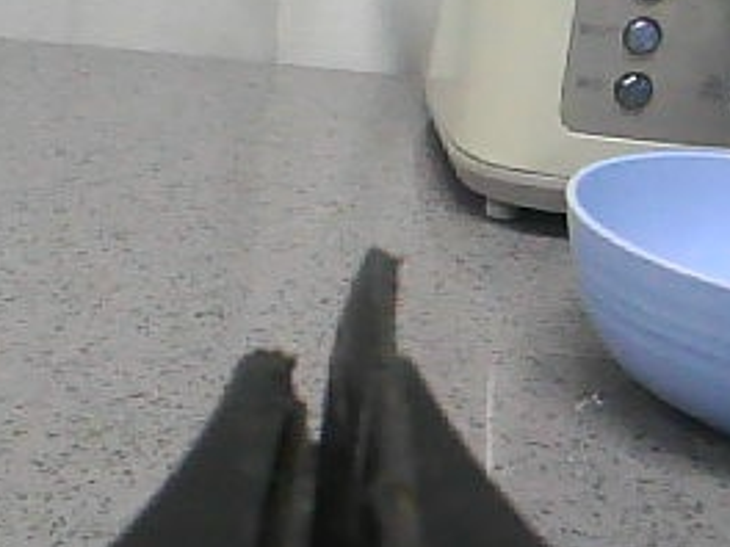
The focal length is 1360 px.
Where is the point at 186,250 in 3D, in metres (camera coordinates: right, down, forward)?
(-0.063, -0.008, 0.482)

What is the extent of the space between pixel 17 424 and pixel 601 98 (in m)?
0.25

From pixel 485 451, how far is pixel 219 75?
40.9cm

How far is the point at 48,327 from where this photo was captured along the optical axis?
41.1 centimetres

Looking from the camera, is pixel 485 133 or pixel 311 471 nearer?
pixel 311 471

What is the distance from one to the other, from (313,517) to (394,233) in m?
0.41

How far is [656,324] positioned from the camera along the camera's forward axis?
0.36m

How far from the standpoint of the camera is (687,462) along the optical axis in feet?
1.22

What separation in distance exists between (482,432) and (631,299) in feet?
0.18

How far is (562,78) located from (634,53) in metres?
0.03

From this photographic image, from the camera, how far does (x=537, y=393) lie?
0.40m

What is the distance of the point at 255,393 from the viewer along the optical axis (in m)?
0.10

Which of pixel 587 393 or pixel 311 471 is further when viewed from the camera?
pixel 587 393

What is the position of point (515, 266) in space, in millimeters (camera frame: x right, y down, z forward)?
(55, -3, 498)

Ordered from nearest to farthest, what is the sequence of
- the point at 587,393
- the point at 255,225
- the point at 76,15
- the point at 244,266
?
1. the point at 587,393
2. the point at 244,266
3. the point at 255,225
4. the point at 76,15

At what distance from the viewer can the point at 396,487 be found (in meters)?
0.09

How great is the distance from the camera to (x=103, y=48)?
762mm

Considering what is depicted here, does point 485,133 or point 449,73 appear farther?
point 449,73

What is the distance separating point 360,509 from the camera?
0.305 feet

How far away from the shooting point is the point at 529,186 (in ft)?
1.70

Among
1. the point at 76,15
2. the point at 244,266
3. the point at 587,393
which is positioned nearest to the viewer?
the point at 587,393

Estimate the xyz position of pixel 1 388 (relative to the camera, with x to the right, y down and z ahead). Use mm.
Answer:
(-99, 31, 373)

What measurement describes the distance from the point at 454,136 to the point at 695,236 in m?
0.13
